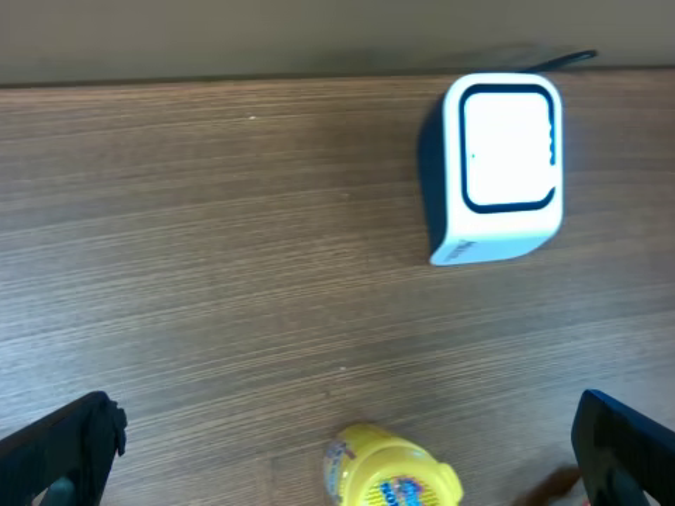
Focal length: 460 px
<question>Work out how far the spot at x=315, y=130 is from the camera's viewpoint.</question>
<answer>14.6 in</answer>
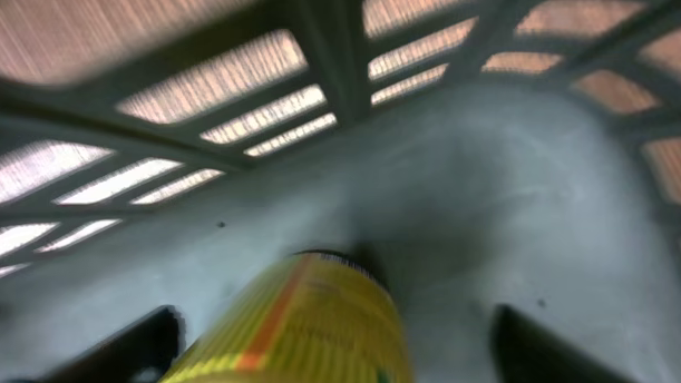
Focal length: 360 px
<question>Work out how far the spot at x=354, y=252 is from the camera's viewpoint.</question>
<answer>5.0 in</answer>
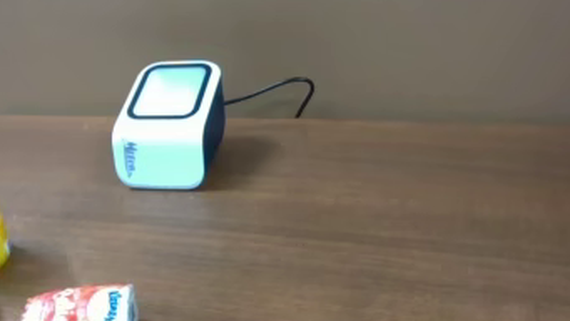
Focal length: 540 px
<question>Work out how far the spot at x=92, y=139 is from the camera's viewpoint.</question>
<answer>24.8 in</answer>
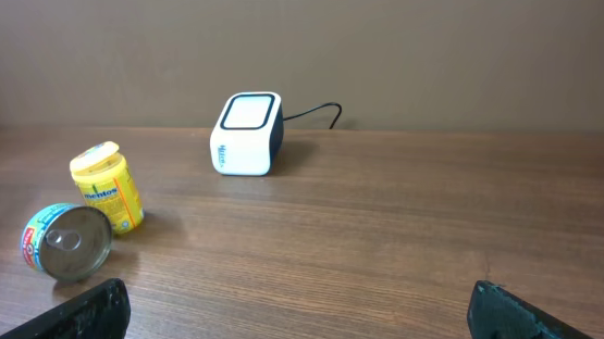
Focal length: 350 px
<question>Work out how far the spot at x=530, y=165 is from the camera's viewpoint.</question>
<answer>18.6 in</answer>
